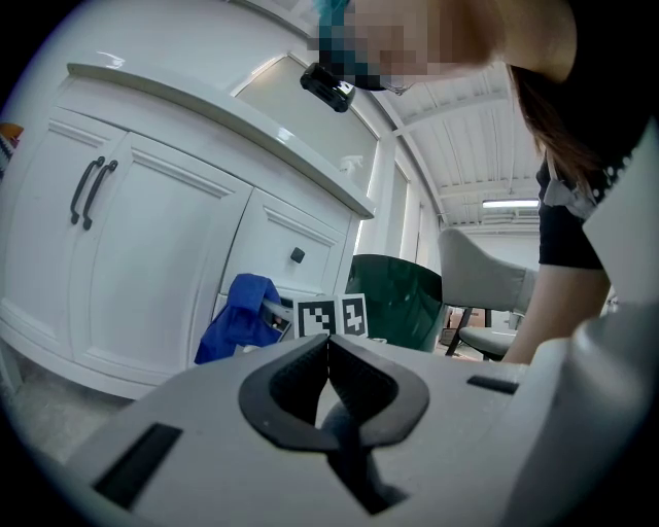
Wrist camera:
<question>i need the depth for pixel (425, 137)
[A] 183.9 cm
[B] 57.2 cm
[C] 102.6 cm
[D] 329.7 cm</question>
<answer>[A] 183.9 cm</answer>
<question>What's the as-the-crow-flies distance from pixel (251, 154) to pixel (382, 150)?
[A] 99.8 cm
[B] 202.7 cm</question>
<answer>[B] 202.7 cm</answer>
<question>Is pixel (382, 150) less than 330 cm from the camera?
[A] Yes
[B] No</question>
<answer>[A] Yes</answer>
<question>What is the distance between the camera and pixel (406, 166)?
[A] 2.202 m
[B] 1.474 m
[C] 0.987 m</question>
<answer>[A] 2.202 m</answer>
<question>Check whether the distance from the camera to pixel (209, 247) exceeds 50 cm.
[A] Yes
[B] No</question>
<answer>[B] No</answer>
